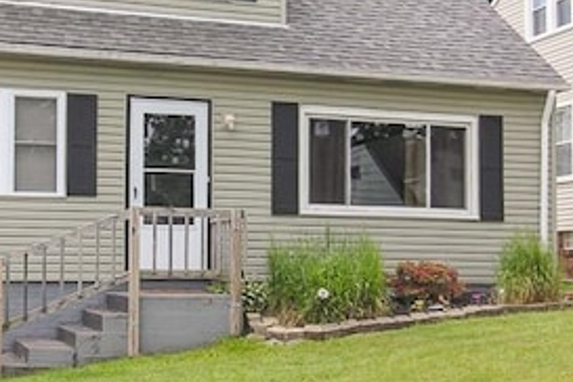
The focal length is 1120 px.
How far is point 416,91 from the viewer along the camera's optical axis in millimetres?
14411

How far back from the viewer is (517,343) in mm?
9516

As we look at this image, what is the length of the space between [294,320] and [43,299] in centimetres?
258

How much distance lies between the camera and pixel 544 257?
1360 cm

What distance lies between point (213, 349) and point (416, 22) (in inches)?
251

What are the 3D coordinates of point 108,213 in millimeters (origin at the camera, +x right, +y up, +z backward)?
(-2038, -252, -12739)

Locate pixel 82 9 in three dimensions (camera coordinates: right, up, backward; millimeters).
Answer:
(-2461, 2193, -13331)

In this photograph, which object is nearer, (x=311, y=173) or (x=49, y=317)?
(x=49, y=317)

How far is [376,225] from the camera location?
1418cm

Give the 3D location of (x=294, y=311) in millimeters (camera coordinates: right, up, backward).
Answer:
(81, -1251, -11804)

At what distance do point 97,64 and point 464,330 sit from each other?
5.10m

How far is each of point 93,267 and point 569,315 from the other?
5.12 m

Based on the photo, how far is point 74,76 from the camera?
12.6 m

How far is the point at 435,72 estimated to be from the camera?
14246mm

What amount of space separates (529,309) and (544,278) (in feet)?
2.30

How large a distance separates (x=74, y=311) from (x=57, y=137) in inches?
79.4

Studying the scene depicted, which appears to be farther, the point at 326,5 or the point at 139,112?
the point at 326,5

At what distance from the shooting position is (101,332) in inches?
440

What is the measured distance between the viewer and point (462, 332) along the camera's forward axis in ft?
34.8

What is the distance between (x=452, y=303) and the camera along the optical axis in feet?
43.6

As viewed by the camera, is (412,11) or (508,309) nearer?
(508,309)
